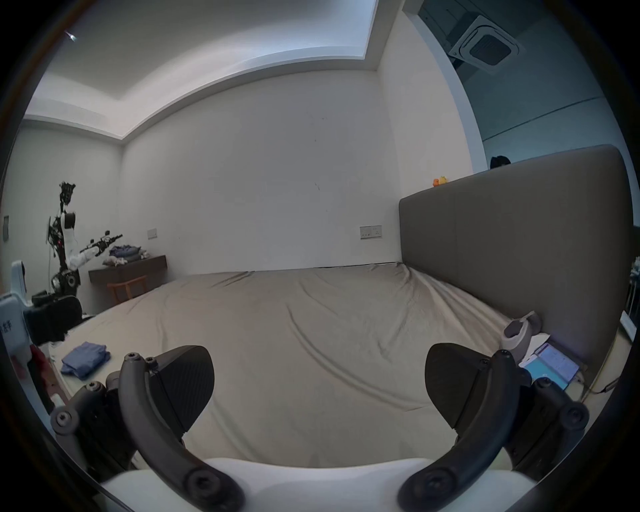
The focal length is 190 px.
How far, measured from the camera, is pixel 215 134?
1.34 meters

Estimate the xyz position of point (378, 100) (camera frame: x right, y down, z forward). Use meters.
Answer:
(0.523, -1.385, 1.260)

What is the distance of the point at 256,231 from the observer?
1.47 meters

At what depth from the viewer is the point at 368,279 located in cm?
107.2

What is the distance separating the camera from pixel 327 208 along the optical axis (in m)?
1.43

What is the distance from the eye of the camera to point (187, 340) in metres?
0.51

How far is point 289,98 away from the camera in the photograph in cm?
128.2

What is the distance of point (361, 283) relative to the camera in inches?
39.91

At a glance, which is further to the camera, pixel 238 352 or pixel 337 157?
pixel 337 157

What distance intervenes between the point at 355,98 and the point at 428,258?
4.789 ft

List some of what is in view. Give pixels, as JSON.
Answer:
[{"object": "folded shirt", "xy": [84, 358]}]

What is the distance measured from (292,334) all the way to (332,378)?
235 mm

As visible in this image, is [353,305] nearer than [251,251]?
Yes

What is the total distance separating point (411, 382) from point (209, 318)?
761 millimetres

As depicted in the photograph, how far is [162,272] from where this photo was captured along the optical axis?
1553 mm

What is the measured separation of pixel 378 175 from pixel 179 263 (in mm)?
1998

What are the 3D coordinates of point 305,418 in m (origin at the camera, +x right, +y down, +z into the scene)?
(-0.026, 0.293, 0.261)
